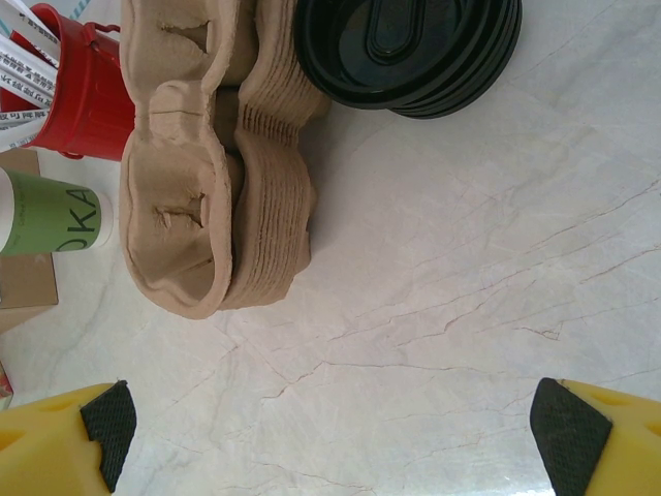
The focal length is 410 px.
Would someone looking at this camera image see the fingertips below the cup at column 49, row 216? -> yes
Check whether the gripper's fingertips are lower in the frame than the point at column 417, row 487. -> no
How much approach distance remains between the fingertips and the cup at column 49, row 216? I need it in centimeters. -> 27.1 cm
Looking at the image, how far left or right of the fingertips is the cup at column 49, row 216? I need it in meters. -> left: 0.253 m
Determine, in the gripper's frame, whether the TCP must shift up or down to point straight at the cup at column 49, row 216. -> down
